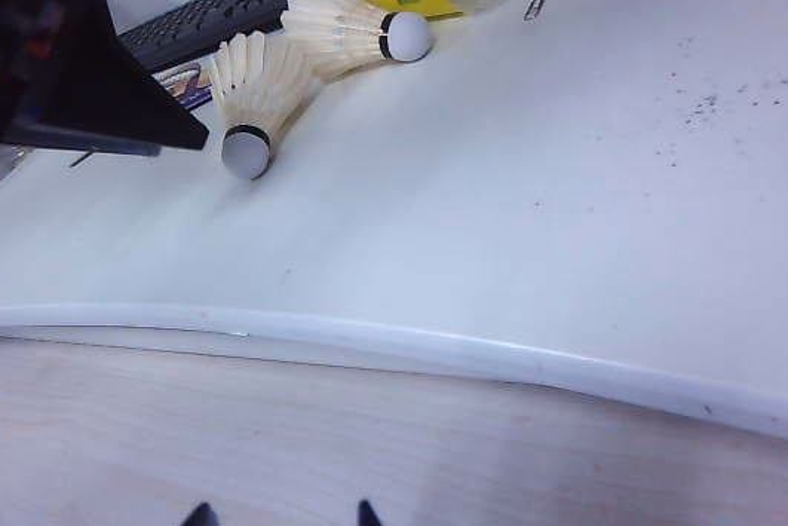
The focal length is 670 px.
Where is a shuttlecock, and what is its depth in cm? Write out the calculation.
Position in the image: (346, 33)
Edges: (283, 12), (409, 60)
Apparent span = √((409 - 283)² + (60 - 12)²) = 135 px
True span ≈ 8.1 cm
Depth = focal length × true span / apparent span = 670 × 8.1 / 135 = 40.2 cm
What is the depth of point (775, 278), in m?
0.178
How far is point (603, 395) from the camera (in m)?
0.191
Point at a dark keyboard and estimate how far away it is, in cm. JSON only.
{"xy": [190, 30], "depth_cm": 64.0}
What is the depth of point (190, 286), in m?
0.328
